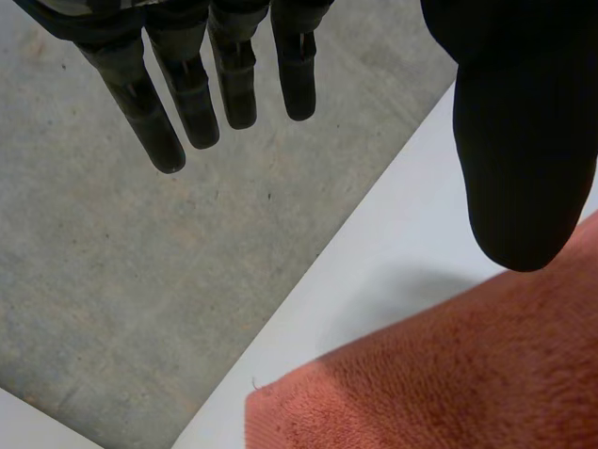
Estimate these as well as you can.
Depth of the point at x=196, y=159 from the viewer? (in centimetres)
Roughly 45.4 cm from the viewpoint.
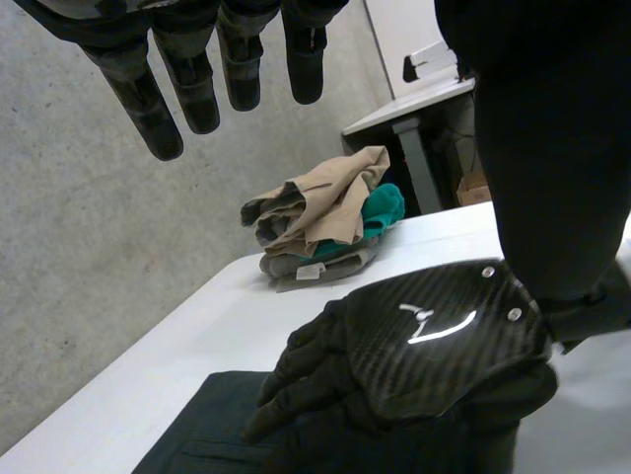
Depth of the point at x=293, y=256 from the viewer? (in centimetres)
Roughly 66.4 cm from the viewpoint.
